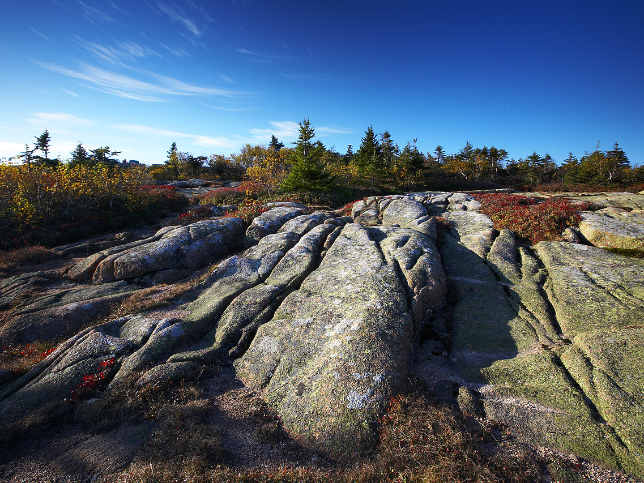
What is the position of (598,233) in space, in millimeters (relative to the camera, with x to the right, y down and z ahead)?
(11125, -354, 9760)

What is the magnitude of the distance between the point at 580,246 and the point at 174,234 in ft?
57.4

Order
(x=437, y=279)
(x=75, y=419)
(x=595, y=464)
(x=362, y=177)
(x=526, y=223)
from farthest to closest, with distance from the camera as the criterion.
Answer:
(x=362, y=177) → (x=526, y=223) → (x=437, y=279) → (x=75, y=419) → (x=595, y=464)

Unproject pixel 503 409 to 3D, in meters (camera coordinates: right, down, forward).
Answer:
(3.20, 2.92, 4.36)

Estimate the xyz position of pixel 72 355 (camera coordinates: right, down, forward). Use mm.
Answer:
(-5846, 2682, 6500)

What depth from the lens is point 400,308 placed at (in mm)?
6396

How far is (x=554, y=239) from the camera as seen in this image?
10429 millimetres

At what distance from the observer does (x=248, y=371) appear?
6.08 meters

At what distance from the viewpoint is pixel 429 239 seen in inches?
421

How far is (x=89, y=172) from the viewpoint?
67.4 feet

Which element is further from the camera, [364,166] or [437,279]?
[364,166]

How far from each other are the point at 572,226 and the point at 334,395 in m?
13.3

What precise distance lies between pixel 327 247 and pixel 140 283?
772 cm

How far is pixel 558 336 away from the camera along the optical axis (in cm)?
570

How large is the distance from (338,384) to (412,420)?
1410 mm

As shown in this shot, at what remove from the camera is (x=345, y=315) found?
6493 millimetres

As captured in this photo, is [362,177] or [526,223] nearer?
[526,223]

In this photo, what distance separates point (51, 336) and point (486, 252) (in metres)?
14.6

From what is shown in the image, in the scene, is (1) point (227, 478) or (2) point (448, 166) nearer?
(1) point (227, 478)

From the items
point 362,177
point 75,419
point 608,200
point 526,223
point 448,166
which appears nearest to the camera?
point 75,419

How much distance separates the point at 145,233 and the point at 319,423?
17.6 m

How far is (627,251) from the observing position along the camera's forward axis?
28.7 feet

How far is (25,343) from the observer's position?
771 cm
